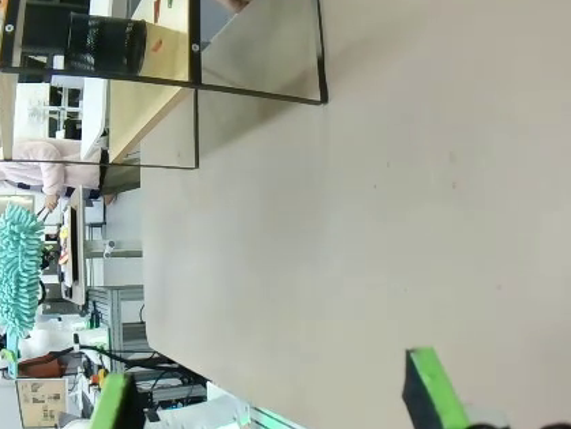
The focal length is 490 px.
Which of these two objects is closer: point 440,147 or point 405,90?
point 440,147

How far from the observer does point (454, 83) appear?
14.87 inches

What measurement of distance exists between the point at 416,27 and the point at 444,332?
26.7cm

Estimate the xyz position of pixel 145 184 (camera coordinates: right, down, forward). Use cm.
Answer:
(-35.0, -7.6, 119.0)

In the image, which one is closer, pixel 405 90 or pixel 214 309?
pixel 405 90

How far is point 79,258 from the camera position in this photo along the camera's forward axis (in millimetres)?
2224

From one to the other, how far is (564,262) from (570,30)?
0.158m

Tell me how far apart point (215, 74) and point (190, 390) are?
2.102 metres

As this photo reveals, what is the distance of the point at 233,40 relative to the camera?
0.743m

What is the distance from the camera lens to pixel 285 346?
60.9 cm

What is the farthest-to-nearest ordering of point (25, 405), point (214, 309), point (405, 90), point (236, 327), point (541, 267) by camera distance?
point (25, 405), point (214, 309), point (236, 327), point (405, 90), point (541, 267)

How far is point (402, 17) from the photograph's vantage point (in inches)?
16.74

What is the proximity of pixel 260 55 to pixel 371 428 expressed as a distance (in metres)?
0.503

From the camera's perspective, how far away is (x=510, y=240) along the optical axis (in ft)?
1.091

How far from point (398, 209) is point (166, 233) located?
694mm

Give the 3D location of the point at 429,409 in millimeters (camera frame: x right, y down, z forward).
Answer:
(41, 54, 125)

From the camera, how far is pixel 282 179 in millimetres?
615

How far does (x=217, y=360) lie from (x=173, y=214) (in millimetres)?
336

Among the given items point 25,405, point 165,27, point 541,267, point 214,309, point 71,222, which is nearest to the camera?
point 541,267

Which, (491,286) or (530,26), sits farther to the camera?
(491,286)

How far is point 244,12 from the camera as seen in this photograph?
71.1 centimetres

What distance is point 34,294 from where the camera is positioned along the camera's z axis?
0.812 m

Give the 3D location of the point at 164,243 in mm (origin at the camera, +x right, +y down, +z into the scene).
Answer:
(-267, 63, 1057)
